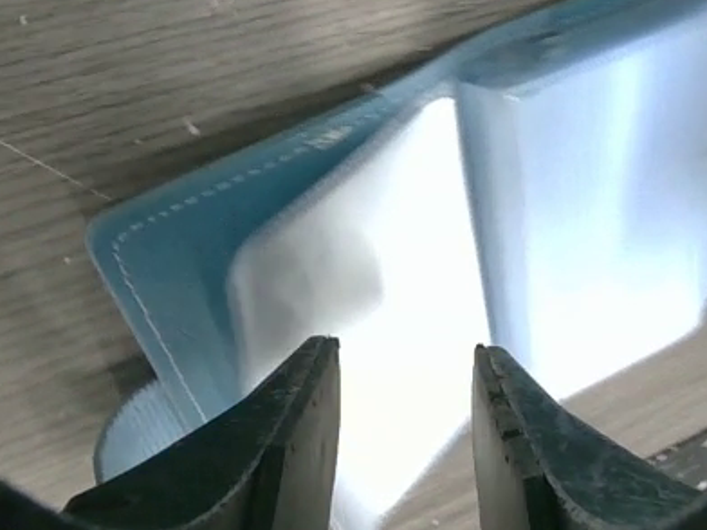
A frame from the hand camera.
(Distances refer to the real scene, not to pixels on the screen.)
As the crow flies, the spot at x=415, y=96 to the spot at x=459, y=478 is one hundred thirty millimetres.
The vector from the spot at x=534, y=186 to the spot at x=541, y=103 has a length of eighteen millimetres.
The camera sees the spot at x=534, y=186 at a depth of one hundred fifty-nine millimetres.
As far as I can tell, the spot at x=49, y=217 is one hundred thirty-nine millimetres from the camera.
The vector from the spot at x=49, y=217 to the spot at x=201, y=134 has a length of thirty millimetres.
The estimated depth of the spot at x=201, y=134 from the camera is one hundred forty-two millimetres.
